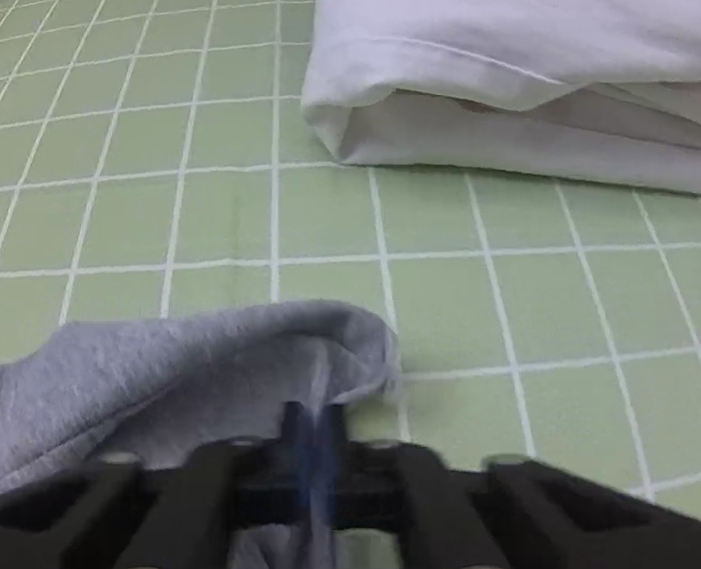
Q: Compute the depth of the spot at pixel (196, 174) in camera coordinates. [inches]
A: 8.9 in
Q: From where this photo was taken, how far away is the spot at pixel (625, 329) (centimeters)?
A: 19.1 cm
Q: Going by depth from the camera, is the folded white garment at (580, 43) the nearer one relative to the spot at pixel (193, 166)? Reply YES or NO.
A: YES
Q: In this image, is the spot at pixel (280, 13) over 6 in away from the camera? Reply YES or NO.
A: YES
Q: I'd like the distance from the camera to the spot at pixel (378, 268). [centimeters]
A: 20.3 cm
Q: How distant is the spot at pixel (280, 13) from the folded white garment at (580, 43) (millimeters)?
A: 180 mm
